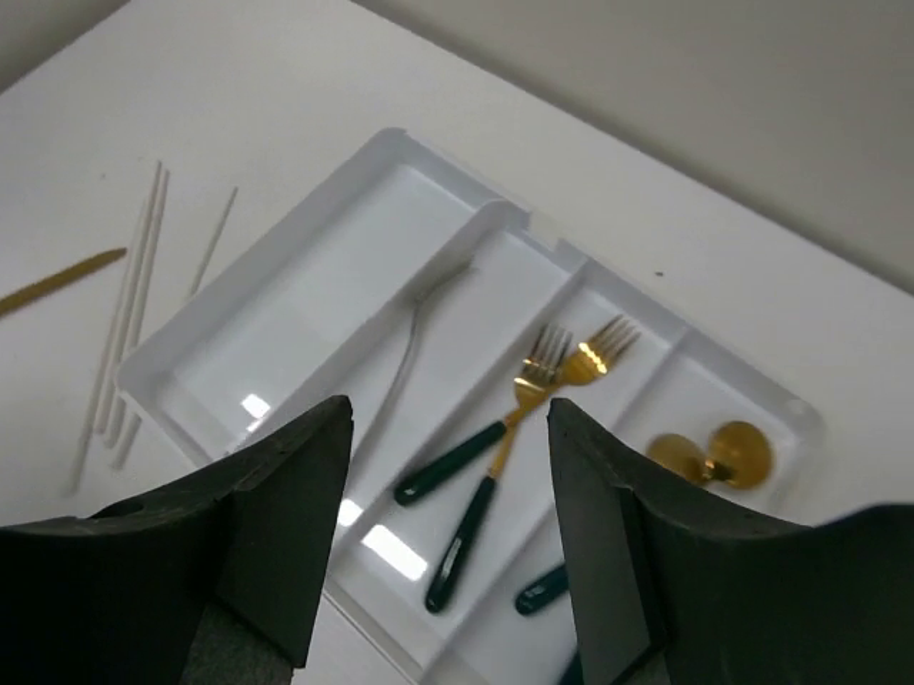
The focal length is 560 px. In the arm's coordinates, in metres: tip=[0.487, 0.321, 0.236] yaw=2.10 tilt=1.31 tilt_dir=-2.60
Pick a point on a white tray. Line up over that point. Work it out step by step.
White tray: pixel (303, 321)
Going straight down, the gripper lands at: (484, 515)
Error right in the picture: about -0.129 m
Error up in the picture: about 0.136 m
Picture right, in the arm's axes = (cos(yaw), sin(yaw)) = (cos(2.10), sin(2.10)) = (-0.505, 0.863)
Picture up, in the arm's axes = (-sin(yaw), cos(yaw)) = (-0.863, -0.505)
Move = error right * picture right + error up * picture up = -0.129 * (-0.505, 0.863) + 0.136 * (-0.863, -0.505) = (-0.052, -0.180) m
Target = tip + move = (0.487, 0.321) + (-0.052, -0.180) = (0.435, 0.141) m
Length of the move = sqrt((-0.052)^2 + (-0.180)^2) = 0.187 m
Lined up already (within 0.02 m)? 0.187 >= 0.02, so no
